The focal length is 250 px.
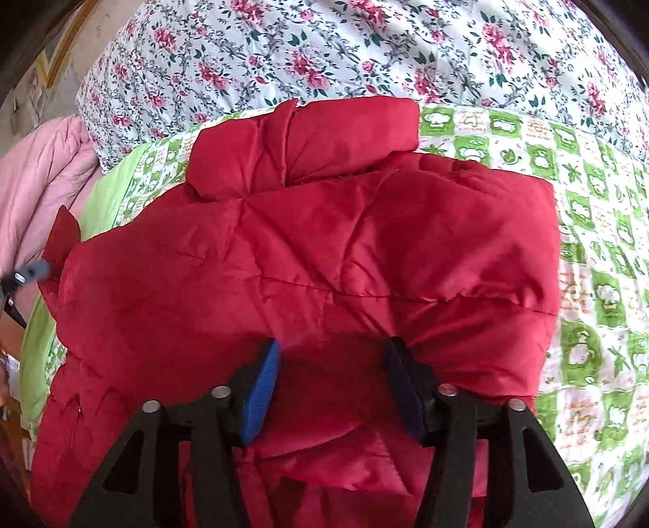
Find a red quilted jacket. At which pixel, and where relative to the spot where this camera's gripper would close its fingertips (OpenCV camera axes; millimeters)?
(324, 252), offset (-3, -50, -4)

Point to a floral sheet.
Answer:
(364,49)

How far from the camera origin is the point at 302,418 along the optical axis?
3.76 inches

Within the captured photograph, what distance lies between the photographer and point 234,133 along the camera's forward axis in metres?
0.22

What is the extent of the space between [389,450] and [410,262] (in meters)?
0.08

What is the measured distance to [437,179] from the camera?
0.355ft

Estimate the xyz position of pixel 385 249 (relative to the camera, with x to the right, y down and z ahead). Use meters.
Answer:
(0.027, -0.014, 0.117)

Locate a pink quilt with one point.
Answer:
(36,187)

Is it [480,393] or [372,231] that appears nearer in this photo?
[480,393]

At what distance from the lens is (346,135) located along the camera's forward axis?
17.8 cm

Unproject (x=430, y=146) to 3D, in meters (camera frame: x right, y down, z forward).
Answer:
(0.101, -0.132, 0.208)

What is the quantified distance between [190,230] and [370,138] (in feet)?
0.50

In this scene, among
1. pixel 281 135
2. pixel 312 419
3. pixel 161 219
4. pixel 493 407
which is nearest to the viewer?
pixel 493 407

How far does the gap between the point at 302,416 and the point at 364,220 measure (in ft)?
0.32

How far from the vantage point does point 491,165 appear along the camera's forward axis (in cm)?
18.0

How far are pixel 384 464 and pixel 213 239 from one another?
15.2 cm

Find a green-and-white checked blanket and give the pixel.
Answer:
(600, 260)

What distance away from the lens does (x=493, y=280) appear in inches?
3.73

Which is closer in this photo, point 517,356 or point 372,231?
point 517,356

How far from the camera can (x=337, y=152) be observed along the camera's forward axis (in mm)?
181

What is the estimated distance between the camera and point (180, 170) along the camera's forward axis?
0.32 m
